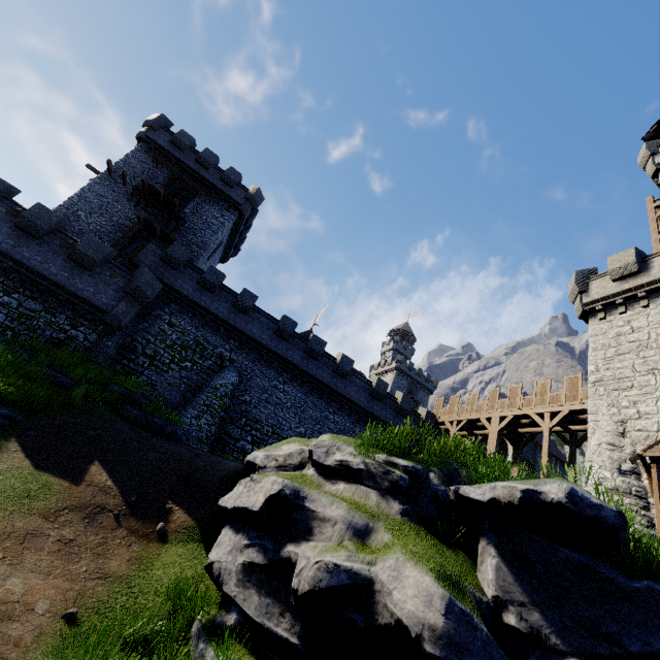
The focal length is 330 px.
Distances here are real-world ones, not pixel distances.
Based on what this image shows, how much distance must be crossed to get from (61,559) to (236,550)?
4.04m

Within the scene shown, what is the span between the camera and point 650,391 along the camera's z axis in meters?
15.2

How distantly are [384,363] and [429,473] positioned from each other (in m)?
66.3

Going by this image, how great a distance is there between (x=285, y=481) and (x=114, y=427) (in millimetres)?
10193

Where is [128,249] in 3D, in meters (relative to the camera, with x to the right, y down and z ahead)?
(-15.71, -6.31, 25.72)

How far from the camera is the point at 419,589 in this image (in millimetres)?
5633

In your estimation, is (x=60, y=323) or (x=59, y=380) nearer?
(x=59, y=380)

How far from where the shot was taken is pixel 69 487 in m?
9.85

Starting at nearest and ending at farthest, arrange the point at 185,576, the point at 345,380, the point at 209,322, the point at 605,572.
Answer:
the point at 605,572, the point at 185,576, the point at 209,322, the point at 345,380

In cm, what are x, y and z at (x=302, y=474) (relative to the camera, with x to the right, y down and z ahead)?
(-72, 382, 870)

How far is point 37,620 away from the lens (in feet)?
20.2

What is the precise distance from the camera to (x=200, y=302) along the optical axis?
2477 centimetres

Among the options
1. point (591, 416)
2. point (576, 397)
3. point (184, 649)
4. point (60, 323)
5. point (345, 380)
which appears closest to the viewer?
point (184, 649)

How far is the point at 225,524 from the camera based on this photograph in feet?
29.3

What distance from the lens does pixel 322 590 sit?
6062mm

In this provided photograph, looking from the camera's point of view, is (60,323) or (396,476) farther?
(60,323)

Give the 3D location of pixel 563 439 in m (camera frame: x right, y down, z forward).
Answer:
(16.37, 7.70, 23.12)

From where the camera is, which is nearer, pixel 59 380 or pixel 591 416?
pixel 59 380

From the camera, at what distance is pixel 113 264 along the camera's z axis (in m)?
20.3

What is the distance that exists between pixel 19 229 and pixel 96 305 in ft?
19.0

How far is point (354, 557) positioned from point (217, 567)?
3877 millimetres

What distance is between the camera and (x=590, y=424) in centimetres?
1662

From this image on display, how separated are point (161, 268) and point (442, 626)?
2538 cm
